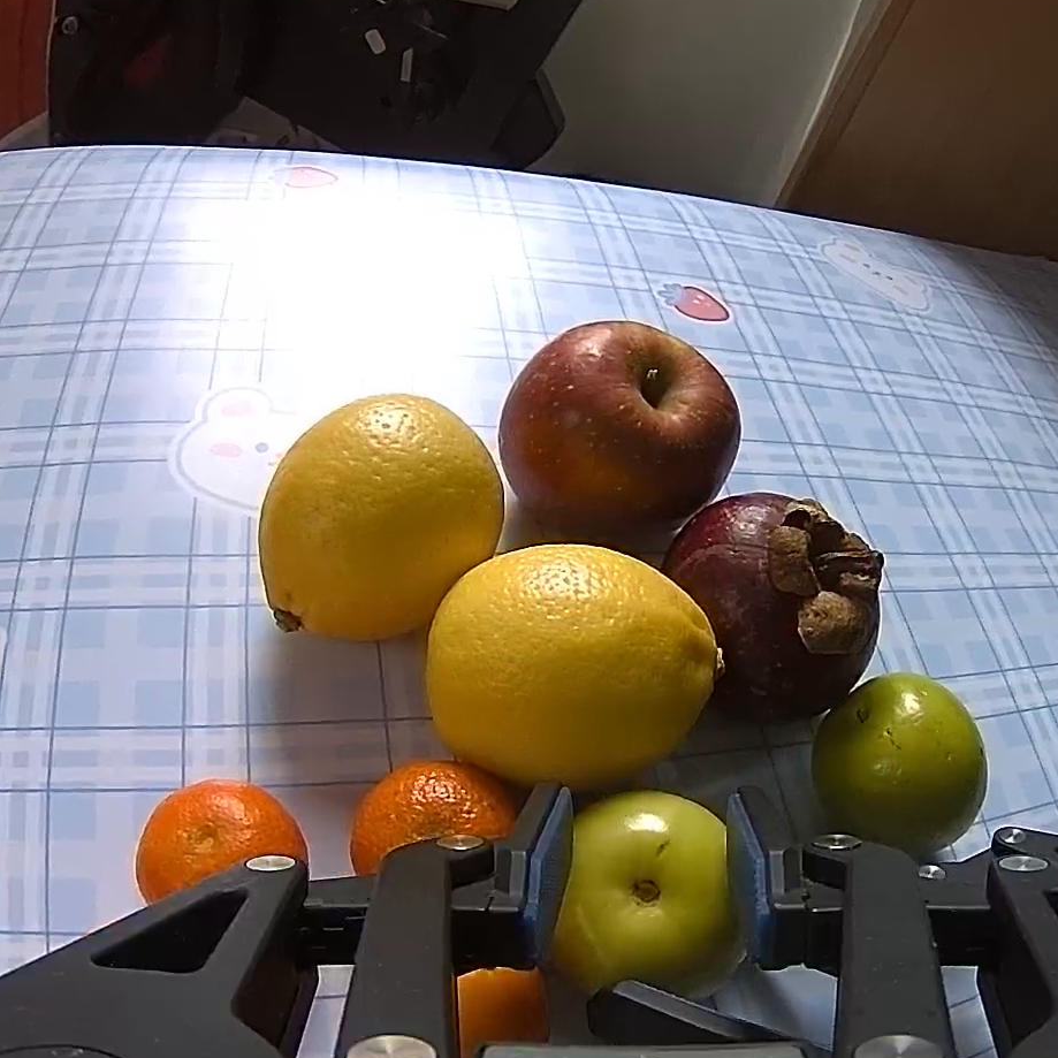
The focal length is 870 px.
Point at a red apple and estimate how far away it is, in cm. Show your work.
Location: (618, 426)
Endpoints: (500, 422), (738, 422)
Size in the image = 738 − 500 = 238 px
Physical size ≈ 6.4 cm
Distance from the camera = focal length × physical size ÷ size in the image = 870 × 6.4 ÷ 238 = 23.4 cm
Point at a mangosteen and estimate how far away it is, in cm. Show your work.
Location: (765, 604)
Endpoints: (744, 494), (830, 706)
Size in the image = √((830 − 744)² + (706 − 494)²) = 229 px
Physical size ≈ 5.8 cm
Distance from the camera = focal length × physical size ÷ size in the image = 870 × 5.8 ÷ 229 = 22.0 cm
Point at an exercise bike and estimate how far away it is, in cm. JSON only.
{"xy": [387, 28], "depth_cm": 61.1}
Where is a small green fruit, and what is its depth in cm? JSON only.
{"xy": [646, 926], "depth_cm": 16.0}
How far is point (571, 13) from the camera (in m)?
0.737
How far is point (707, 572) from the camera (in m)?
0.209
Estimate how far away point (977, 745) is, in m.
0.209
